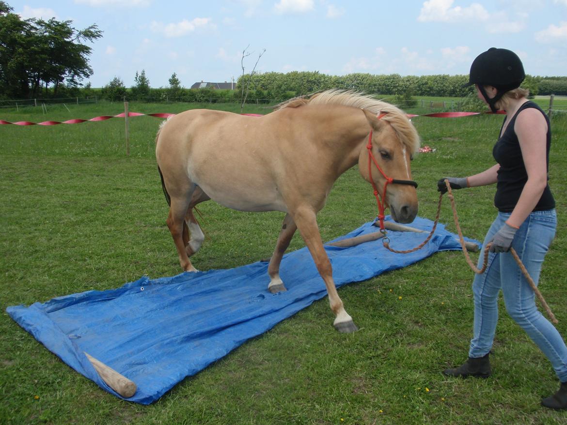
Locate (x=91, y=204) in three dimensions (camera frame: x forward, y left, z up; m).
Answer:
(7.69, 3.41, 0.14)

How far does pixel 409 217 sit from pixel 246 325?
1.63 metres

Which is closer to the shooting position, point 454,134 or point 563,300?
point 563,300

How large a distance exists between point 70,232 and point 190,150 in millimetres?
2709

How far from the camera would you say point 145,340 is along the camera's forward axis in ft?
11.4

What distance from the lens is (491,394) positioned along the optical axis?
2799 mm

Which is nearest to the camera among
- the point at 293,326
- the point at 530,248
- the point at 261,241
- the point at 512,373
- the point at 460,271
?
the point at 530,248

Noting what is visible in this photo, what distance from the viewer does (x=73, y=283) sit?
4578 millimetres

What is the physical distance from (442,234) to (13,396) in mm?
4864

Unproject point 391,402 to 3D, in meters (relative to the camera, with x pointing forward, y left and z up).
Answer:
(2.76, -0.69, -1.22)

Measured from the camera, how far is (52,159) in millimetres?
12281

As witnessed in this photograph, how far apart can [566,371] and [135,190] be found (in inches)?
312

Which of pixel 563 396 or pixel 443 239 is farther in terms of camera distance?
pixel 443 239

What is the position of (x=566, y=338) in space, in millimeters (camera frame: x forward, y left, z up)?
(3404, -2231, -994)

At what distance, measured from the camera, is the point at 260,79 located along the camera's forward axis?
3158 cm

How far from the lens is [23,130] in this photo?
17.7m

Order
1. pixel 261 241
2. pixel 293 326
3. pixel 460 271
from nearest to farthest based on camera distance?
pixel 293 326
pixel 460 271
pixel 261 241

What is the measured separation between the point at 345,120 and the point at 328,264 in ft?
4.11

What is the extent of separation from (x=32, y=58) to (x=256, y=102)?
68.4ft

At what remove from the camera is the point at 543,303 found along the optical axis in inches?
97.3

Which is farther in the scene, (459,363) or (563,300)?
(563,300)

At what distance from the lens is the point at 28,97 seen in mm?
36156

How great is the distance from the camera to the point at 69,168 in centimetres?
1107
